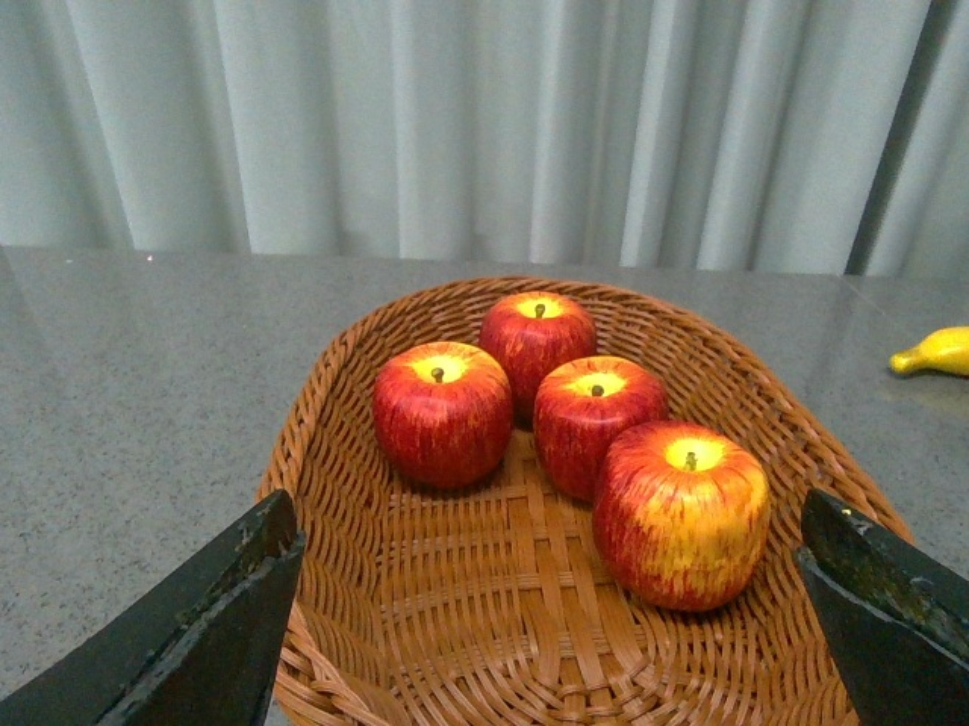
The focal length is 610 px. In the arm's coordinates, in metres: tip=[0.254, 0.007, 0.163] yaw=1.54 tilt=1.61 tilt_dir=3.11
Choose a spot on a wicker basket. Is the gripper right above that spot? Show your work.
Wicker basket: at (448, 608)
Spot straight below the gripper: below the image
Offset right in the image: about -0.021 m
Offset up in the image: about 0.093 m
Image right, in the arm's axes = (cos(yaw), sin(yaw)) = (cos(1.54), sin(1.54)) = (0.031, 1.000)
Image up, in the arm's axes = (-sin(yaw), cos(yaw)) = (-1.000, 0.031)
Move = offset right * image right + offset up * image up = -0.021 * (0.031, 1.000) + 0.093 * (-1.000, 0.031) = (-0.094, -0.018) m
New position = tip + move = (0.254, 0.007) + (-0.094, -0.018) = (0.160, -0.011) m
Length of the move = sqrt((-0.094)^2 + (-0.018)^2) = 0.096 m
Lined up (within 0.02 m)? 0.096 >= 0.02, so no
